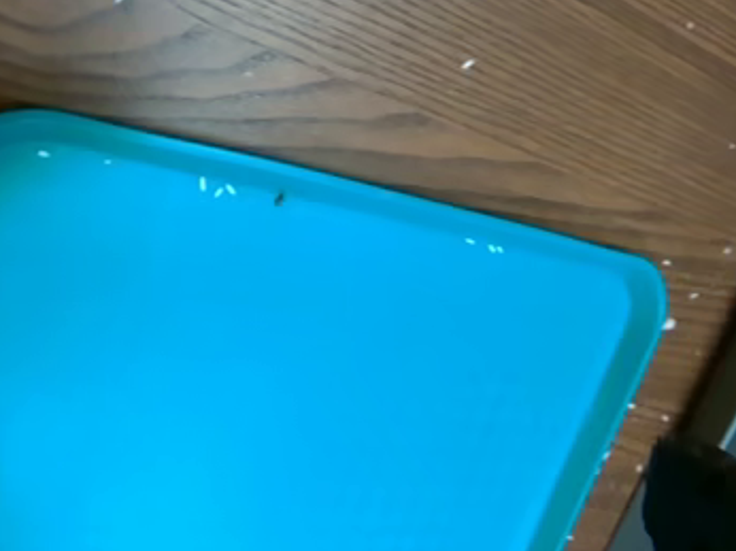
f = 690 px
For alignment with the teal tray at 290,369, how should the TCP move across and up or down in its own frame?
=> Left 0.015 m, down 0.148 m.
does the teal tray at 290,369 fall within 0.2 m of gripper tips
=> No.
